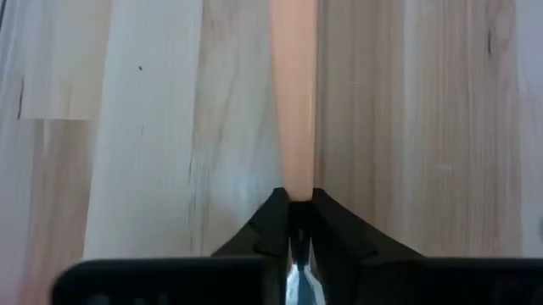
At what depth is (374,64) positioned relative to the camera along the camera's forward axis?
95mm

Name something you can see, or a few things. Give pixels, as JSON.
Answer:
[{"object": "orange-handled fork", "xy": [292, 101]}]

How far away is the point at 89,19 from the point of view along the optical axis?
106 millimetres

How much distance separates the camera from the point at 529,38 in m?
0.090

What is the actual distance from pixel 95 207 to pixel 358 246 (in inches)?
3.79

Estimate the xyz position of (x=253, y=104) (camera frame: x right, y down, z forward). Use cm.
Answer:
(-0.8, -1.8, 9.9)

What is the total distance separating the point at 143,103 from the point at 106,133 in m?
0.019

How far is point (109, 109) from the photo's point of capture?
104 mm

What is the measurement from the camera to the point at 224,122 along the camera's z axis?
0.099m

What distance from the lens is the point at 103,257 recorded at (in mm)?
103

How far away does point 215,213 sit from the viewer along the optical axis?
9.9 cm

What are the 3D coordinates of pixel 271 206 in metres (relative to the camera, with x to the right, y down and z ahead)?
(-0.001, 0.017, 0.090)

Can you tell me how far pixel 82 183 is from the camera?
104 millimetres

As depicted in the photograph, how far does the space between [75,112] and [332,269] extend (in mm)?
109

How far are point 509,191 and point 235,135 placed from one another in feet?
0.307
